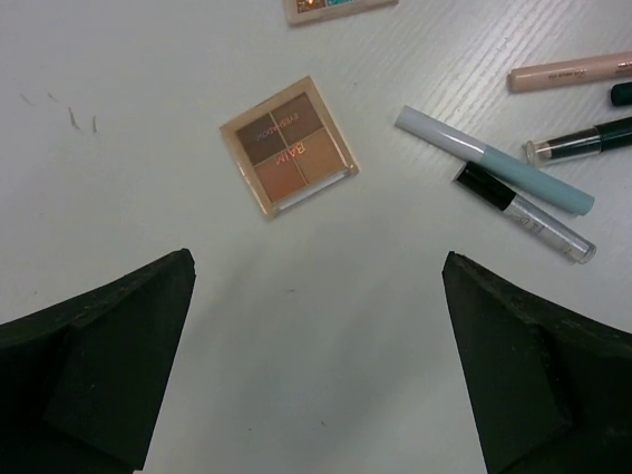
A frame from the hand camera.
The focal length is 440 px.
Current distance from fingertips to the small square palette at (287, 145)? Report lengths in cm. Reply in plain English.
=> The small square palette at (287, 145) sits 14.5 centimeters from the gripper's fingertips.
